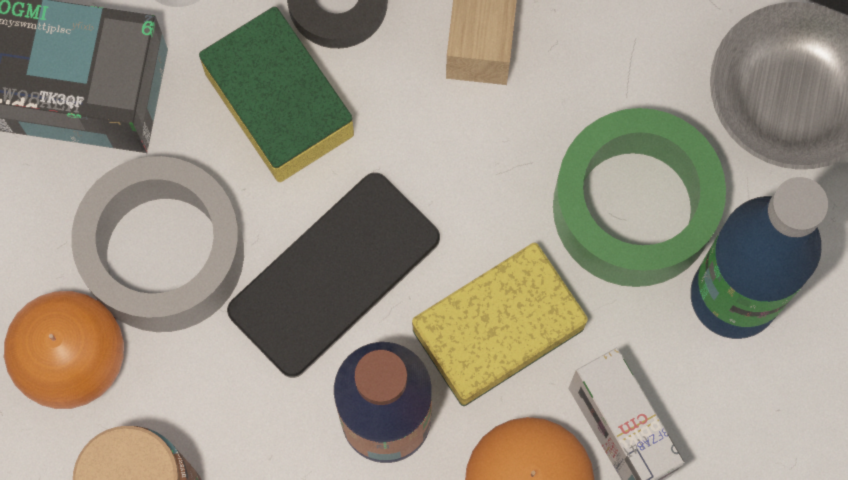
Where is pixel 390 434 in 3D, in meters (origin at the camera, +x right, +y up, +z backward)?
(-0.020, -0.116, -1.149)

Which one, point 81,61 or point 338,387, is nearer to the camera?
point 338,387

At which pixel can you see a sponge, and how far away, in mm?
[277,94], 1277 mm

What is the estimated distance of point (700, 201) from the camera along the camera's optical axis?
4.104 feet

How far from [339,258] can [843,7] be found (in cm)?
79.9

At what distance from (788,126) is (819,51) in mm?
58

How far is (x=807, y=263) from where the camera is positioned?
3.707 feet

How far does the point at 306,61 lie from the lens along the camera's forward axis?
1282 mm

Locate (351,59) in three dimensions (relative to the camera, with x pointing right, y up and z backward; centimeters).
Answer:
(-5.0, 12.4, -132.6)

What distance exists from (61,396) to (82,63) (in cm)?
21.7

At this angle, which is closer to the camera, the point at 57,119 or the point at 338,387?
the point at 338,387

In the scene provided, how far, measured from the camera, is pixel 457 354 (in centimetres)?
124.2

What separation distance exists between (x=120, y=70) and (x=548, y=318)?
0.320 metres

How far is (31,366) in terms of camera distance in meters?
1.208

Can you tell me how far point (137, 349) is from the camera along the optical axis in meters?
1.276

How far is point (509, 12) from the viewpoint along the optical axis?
1284 millimetres

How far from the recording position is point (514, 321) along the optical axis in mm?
1247
